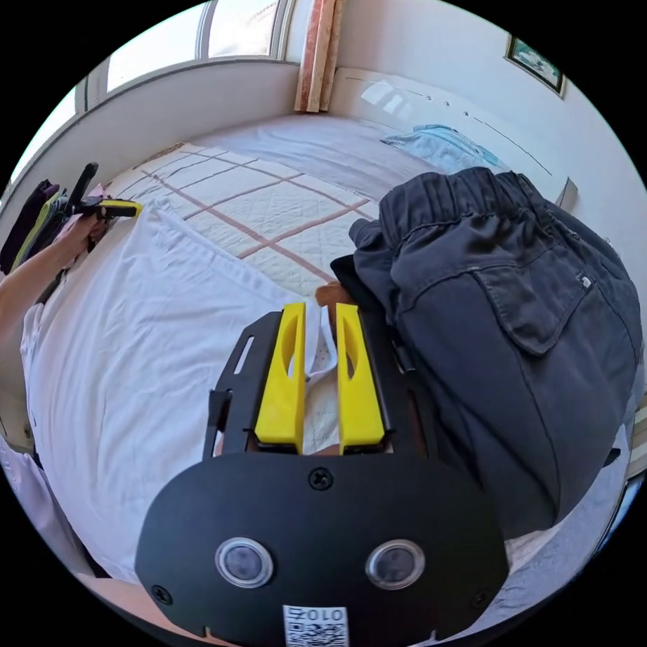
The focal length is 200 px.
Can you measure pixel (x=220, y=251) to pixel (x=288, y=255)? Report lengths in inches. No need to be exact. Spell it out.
Four inches.
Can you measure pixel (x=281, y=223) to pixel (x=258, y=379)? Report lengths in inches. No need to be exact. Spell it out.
Eleven inches.
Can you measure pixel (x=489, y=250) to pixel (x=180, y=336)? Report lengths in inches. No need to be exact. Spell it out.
Eleven inches.
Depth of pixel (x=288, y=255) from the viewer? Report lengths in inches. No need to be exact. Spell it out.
Ten inches.
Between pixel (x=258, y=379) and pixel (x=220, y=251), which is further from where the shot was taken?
Pixel (x=220, y=251).
